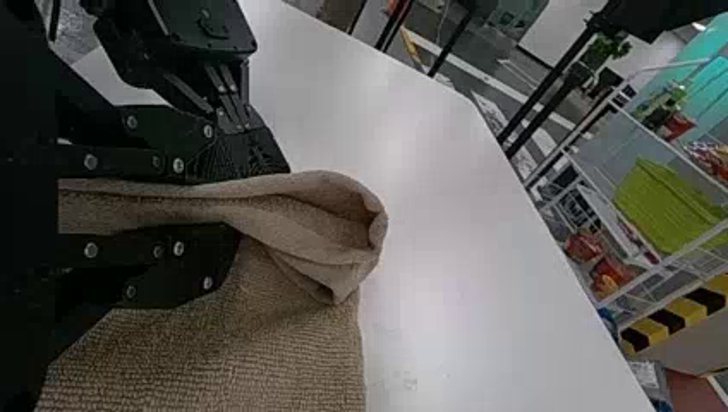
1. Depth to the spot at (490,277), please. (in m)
0.391 m.
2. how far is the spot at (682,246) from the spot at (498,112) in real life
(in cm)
354.9 cm.
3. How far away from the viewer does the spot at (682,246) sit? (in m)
1.261 m.
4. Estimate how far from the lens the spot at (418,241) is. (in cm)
37.6 cm.
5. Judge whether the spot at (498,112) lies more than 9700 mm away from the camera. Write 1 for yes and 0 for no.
0
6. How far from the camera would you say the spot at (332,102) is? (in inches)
20.1 in.
